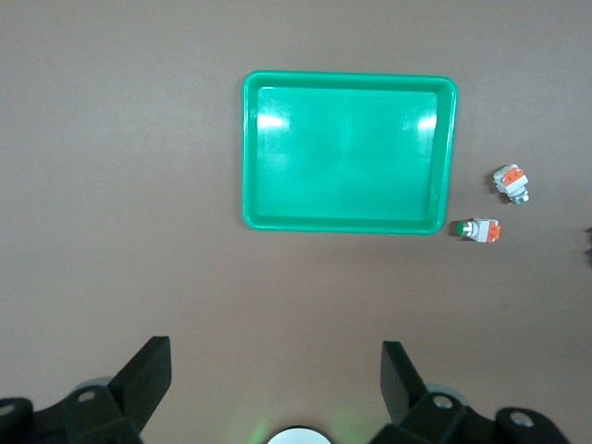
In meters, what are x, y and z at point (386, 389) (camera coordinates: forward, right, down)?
(0.140, 0.034, 0.065)

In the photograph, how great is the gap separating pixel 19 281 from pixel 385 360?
738mm

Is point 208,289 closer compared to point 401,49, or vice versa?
point 401,49

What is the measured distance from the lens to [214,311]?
0.658 metres

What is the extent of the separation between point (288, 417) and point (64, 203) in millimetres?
577

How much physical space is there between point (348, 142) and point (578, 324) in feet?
1.814

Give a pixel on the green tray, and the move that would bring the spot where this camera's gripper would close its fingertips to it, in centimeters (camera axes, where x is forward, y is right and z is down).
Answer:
(350, 153), offset (43.4, 9.6, -18.4)

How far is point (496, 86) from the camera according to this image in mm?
578

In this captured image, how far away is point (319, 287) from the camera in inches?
25.54

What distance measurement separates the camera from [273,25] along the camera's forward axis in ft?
1.829

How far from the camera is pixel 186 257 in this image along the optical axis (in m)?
0.636

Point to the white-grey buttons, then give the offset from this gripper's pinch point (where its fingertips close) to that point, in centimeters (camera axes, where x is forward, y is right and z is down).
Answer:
(477, 230), offset (43.5, 31.1, -5.4)

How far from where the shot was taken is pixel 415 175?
606 mm

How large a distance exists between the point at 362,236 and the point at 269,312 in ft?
0.716

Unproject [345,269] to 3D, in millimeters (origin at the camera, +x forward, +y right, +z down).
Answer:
(642, 83, 78)

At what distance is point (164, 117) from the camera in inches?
23.07

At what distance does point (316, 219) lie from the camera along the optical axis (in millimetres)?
618

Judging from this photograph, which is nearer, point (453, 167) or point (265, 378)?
point (453, 167)

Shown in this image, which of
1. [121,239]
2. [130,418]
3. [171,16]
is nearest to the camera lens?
[130,418]
